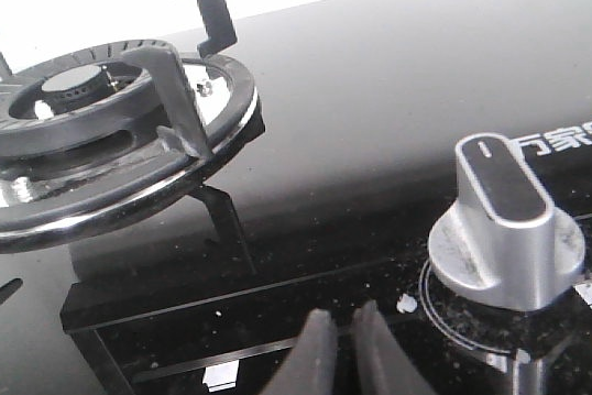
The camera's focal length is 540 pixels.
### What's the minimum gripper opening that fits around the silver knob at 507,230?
3.9 centimetres

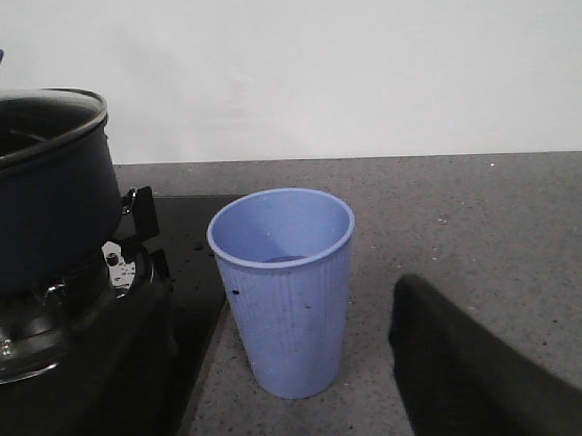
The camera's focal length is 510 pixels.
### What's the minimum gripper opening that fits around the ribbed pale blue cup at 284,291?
7.0 centimetres

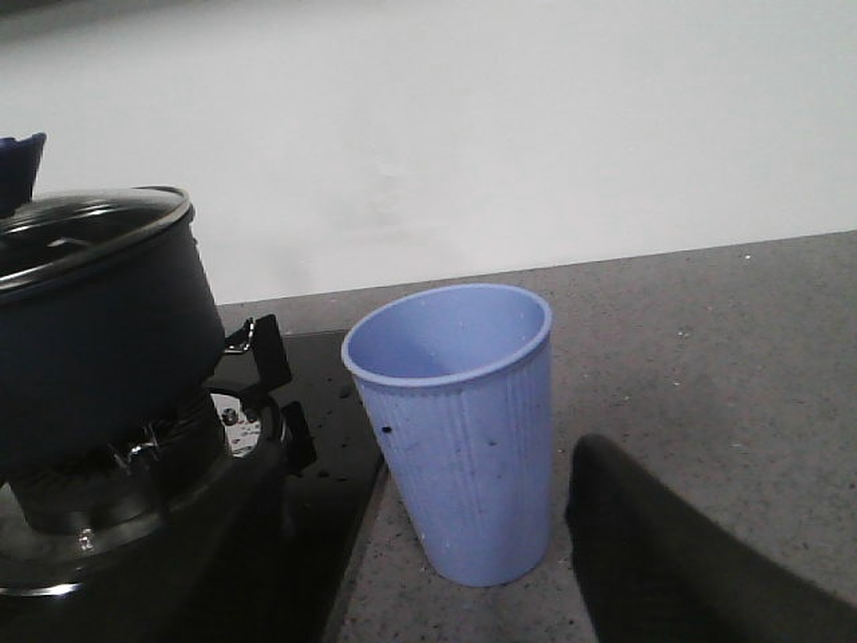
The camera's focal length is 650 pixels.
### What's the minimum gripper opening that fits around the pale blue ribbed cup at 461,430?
6.8 centimetres

